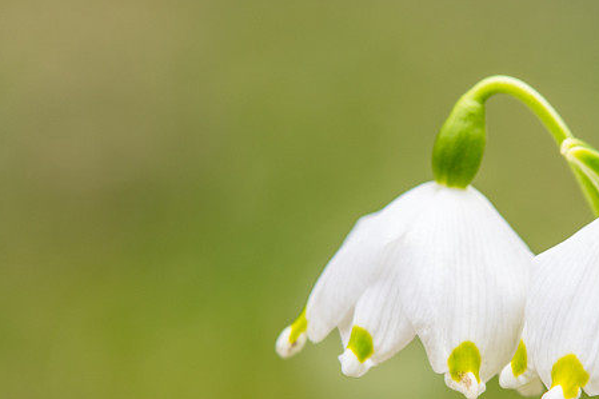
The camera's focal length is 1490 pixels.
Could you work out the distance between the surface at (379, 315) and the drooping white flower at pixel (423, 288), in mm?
5

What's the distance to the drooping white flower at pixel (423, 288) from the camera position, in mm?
139

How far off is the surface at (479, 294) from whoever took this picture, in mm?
139

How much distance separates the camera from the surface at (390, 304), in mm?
142

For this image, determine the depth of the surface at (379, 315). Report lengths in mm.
142

